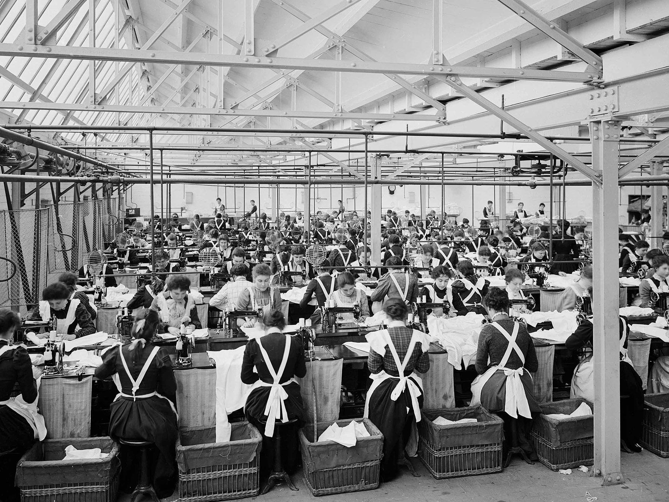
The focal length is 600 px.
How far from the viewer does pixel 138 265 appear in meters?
11.1

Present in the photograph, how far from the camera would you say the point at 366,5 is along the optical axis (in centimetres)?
704

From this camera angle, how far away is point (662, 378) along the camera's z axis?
18.6 ft

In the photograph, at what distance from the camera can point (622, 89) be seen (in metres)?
5.08

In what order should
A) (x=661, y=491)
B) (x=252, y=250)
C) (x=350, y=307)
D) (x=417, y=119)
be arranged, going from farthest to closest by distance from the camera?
(x=252, y=250), (x=417, y=119), (x=350, y=307), (x=661, y=491)

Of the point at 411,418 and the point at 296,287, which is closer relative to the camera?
the point at 411,418

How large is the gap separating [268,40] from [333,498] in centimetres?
781

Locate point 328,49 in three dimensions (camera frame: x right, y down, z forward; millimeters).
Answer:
(-76, -2709, 8018)

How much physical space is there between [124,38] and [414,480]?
12.9 metres

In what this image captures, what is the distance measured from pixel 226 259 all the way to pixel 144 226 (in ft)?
34.4

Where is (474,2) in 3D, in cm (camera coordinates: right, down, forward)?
(144, -256, 620)

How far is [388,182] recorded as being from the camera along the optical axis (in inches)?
338

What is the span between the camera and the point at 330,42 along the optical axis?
771 centimetres

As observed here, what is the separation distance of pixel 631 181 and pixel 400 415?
5.48 m

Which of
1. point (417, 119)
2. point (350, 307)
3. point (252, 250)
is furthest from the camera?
point (252, 250)

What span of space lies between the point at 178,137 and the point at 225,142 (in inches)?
189

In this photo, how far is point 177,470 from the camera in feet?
14.5

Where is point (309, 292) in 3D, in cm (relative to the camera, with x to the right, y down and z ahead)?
(-30, 49, 709)

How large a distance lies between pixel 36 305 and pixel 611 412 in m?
5.73

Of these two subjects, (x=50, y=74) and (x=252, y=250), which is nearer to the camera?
(x=50, y=74)

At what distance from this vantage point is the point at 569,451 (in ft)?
16.2

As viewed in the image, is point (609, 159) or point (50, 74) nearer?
point (609, 159)

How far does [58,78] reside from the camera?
1081 cm
